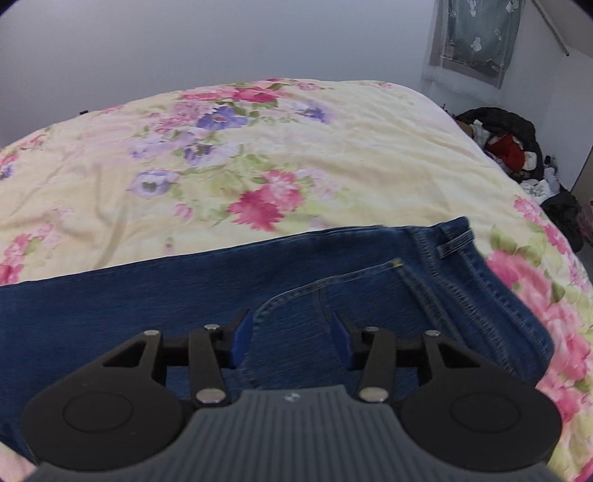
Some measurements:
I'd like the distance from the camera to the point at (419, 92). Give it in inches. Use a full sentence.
From the viewpoint of this photo, the point at (419, 92) is 65.7in away.
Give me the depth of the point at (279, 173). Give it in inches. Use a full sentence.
The point at (279, 173) has a depth from the camera of 14.1in.
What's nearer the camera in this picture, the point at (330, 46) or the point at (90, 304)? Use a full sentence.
The nearer to the camera, of the point at (330, 46) and the point at (90, 304), is the point at (90, 304).
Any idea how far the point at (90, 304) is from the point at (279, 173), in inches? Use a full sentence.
The point at (279, 173) lies at a distance from the point at (90, 304) of about 10.9in.
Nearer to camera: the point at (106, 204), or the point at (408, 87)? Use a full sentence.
Checking the point at (106, 204) against the point at (408, 87), the one with less depth is the point at (106, 204).
